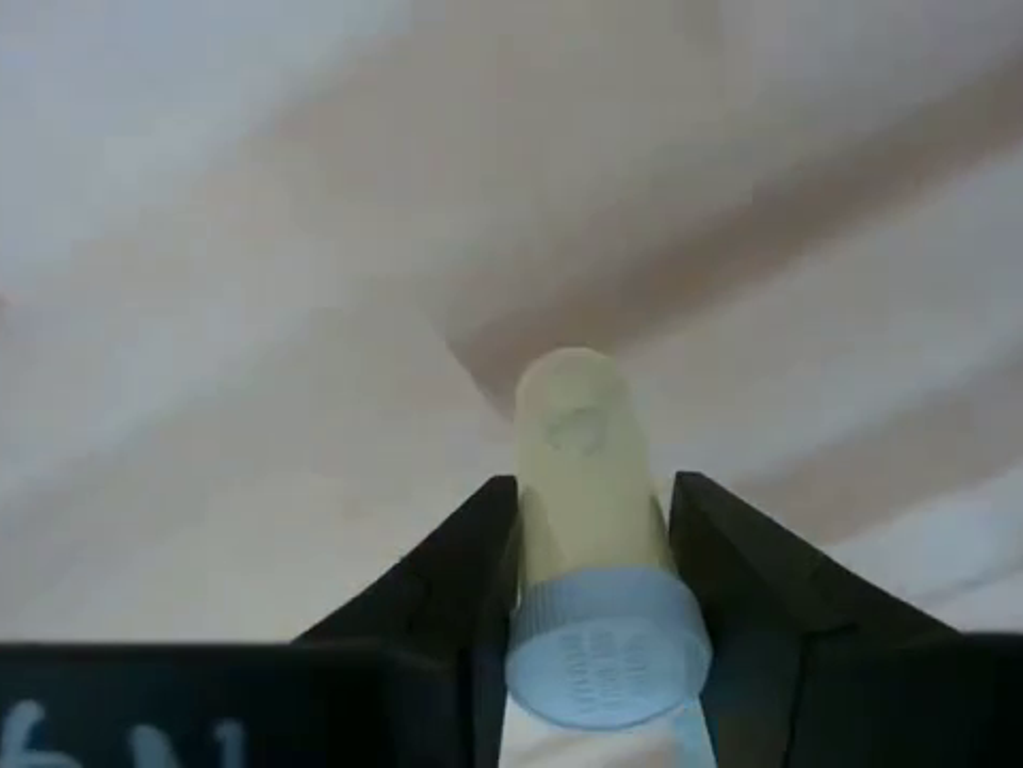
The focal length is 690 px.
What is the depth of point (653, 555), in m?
0.089
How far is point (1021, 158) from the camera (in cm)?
14.8
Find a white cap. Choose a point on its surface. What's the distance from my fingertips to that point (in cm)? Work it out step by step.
Where the fingertips would meet: pixel (592, 501), depth ≈ 10.9 cm
White cap: pixel (610, 649), depth ≈ 7.9 cm
Ahead = object depth - fingertip depth = 7.9 - 10.9 = -3.0 cm
Right of the fingertips ≈ -0.1 cm
Down from the fingertips ≈ 1.2 cm
Distance = √(ahead² + right² + down²) = √((-3.0)² + (-0.1)² + 1.2²) = 3.2 cm
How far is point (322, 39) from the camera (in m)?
0.128
